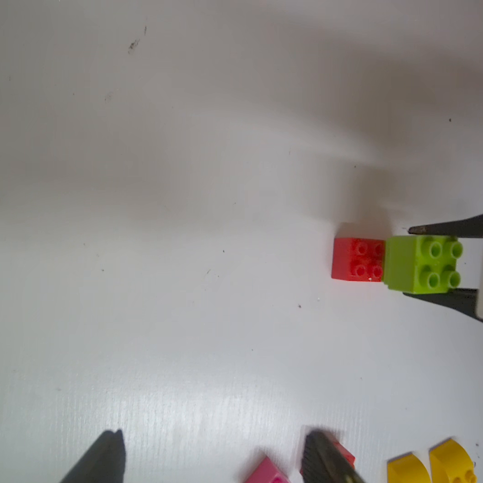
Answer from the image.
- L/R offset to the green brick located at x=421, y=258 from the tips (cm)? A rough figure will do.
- right: 14cm
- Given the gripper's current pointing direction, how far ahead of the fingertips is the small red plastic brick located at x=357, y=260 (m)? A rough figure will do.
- roughly 0.16m
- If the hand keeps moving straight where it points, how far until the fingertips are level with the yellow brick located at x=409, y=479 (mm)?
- roughly 106mm
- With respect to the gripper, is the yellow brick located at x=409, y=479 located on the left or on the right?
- right
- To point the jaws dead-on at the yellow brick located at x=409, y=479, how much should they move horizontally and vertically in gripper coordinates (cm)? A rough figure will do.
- right: 18cm, down: 19cm
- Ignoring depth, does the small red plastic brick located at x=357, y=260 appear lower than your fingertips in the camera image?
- no
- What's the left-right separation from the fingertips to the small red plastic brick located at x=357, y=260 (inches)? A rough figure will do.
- right: 4in
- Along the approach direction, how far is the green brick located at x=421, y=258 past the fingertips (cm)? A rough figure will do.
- roughly 13cm
